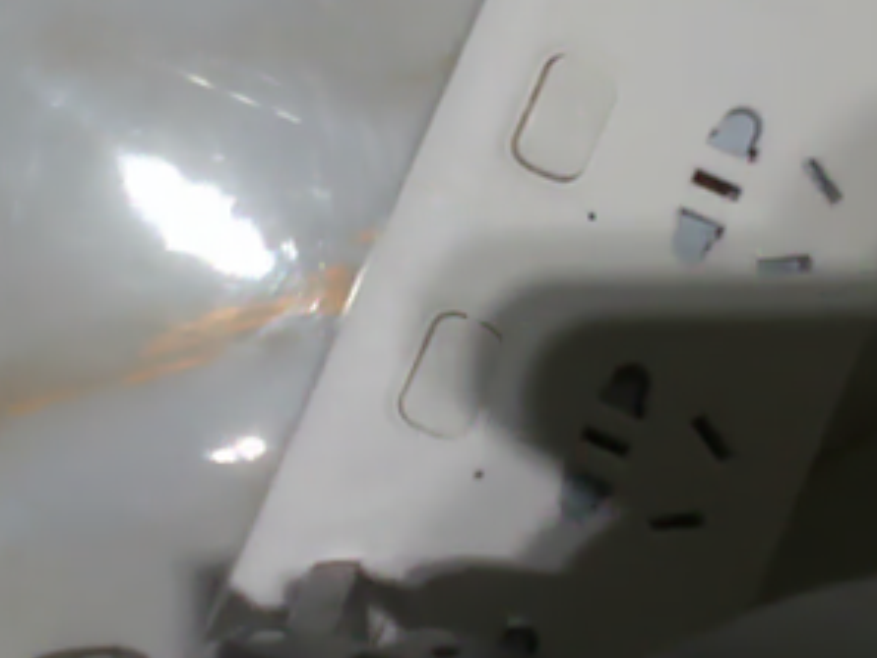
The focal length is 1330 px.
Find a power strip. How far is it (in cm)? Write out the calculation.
Pixel: (618, 293)
Opposite edges: (409, 182), (845, 370)
Apparent size = √((845 − 409)² + (370 − 182)²) = 475 px
True size ≈ 7.1 cm
Distance from the camera = focal length × true size / apparent size = 1330 × 7.1 / 475 = 19.9 cm
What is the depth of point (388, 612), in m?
0.197
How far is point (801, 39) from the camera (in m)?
0.199
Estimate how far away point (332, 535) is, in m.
0.197
